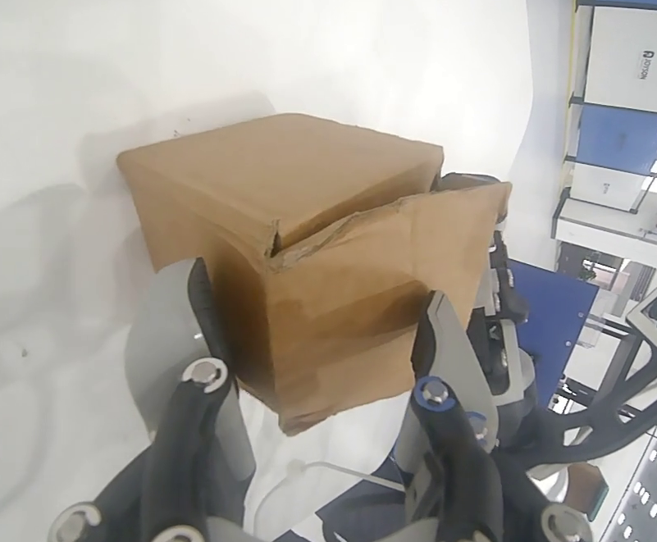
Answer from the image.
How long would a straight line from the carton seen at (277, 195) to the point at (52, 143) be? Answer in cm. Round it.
8 centimeters.
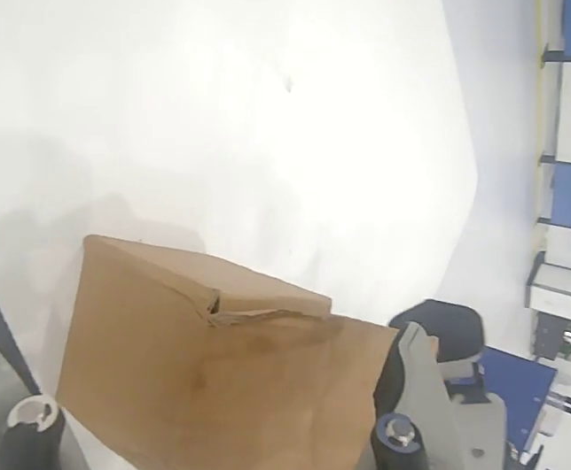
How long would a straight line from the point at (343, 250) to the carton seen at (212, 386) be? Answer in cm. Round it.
26 centimeters.
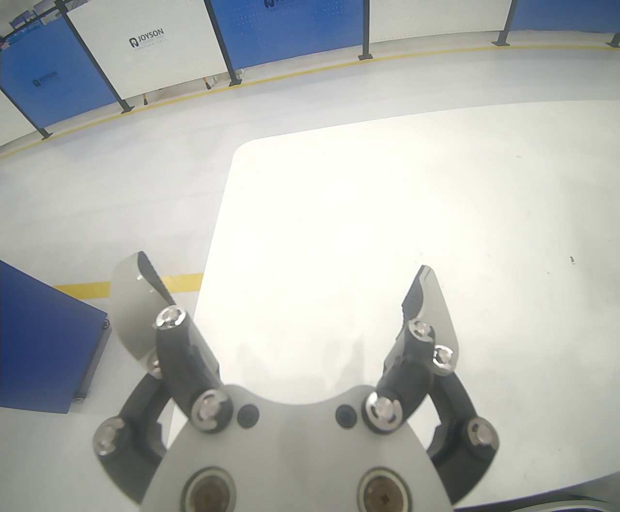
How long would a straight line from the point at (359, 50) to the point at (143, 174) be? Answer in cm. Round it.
256 centimeters.
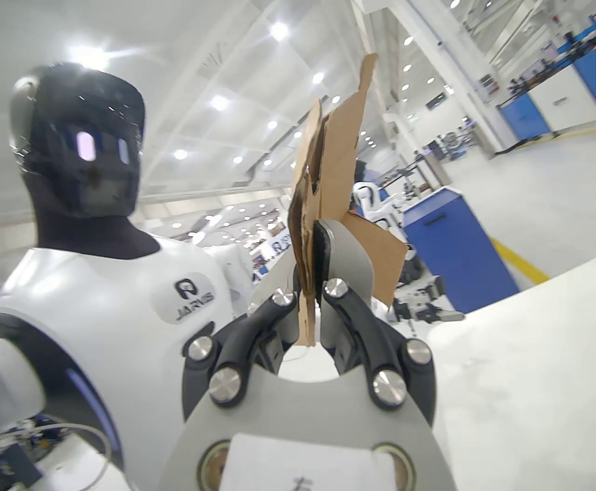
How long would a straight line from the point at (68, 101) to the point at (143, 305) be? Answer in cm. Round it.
27 centimeters.
